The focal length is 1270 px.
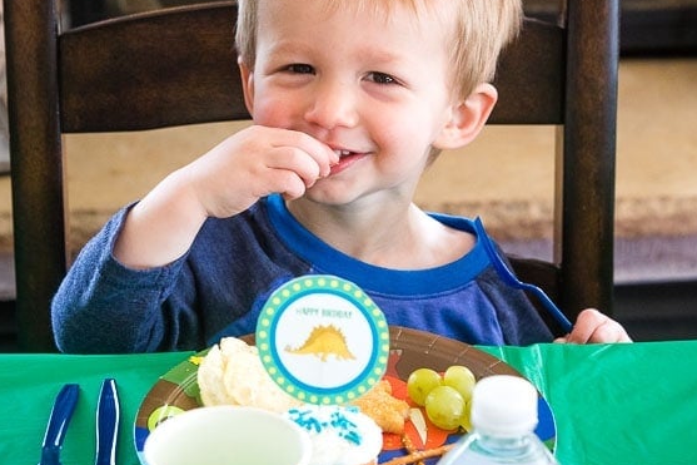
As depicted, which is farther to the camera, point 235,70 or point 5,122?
point 5,122

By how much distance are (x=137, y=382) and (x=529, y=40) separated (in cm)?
52

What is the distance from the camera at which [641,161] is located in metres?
2.32

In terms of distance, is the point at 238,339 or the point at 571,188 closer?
the point at 238,339

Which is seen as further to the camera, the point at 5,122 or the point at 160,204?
the point at 5,122

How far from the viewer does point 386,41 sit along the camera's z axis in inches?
41.9

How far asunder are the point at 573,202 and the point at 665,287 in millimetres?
1221

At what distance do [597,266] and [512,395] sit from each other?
64 cm

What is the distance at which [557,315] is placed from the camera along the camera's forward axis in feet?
3.82

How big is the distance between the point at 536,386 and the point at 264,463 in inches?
11.8

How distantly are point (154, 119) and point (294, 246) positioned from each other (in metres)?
0.18

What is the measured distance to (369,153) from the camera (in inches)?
42.8

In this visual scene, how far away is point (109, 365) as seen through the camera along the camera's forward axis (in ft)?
3.09

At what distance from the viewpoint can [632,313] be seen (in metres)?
2.38

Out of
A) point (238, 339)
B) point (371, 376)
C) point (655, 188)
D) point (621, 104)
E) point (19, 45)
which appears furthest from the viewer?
point (621, 104)

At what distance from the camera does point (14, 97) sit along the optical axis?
3.82ft

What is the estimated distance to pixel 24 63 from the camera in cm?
115

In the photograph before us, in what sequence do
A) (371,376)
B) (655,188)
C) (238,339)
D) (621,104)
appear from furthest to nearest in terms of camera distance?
(621,104) → (655,188) → (238,339) → (371,376)

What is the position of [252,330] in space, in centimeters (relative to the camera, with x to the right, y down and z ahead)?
(-9, 9, 116)

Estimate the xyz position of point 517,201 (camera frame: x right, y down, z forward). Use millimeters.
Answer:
(285, -53, 2144)

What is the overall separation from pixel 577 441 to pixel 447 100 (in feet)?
1.34

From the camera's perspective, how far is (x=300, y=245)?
3.99 feet

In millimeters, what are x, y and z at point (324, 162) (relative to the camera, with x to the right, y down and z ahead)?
(-19, -56, 1009)
